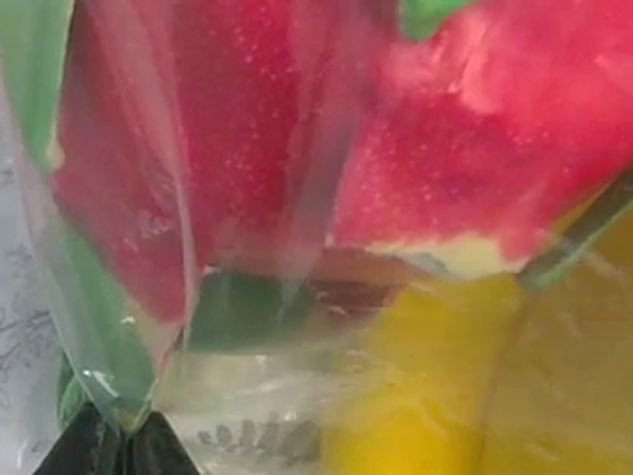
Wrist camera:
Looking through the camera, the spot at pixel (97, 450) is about 11 centimeters away.
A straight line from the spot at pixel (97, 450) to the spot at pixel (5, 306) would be 6 centimeters long.
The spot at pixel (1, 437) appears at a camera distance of 17 centimeters.
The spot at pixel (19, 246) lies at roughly 16 centimeters from the camera.
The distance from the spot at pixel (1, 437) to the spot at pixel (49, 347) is 2 centimeters.
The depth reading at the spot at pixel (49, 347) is 17 centimeters.
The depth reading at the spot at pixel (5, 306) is 16 centimeters.
